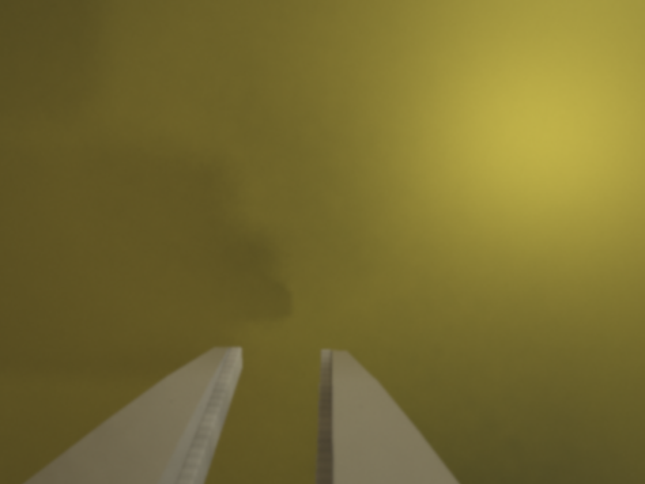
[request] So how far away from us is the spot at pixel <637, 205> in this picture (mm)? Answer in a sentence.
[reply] The camera is separated from the spot at pixel <637, 205> by 93 mm.
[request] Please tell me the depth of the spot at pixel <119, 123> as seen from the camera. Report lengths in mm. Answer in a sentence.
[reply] From where the picture was taken, the spot at pixel <119, 123> is about 87 mm away.
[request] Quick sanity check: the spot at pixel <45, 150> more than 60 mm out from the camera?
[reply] yes
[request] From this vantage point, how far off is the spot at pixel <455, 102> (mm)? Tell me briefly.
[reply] The spot at pixel <455, 102> sits 85 mm from the camera.
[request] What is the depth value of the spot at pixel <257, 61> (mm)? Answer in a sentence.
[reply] The photo places the spot at pixel <257, 61> at a depth of 82 mm.
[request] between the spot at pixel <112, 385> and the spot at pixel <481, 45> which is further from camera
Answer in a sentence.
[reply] Between the spot at pixel <112, 385> and the spot at pixel <481, 45>, the object deeper in the scene is the spot at pixel <112, 385>.
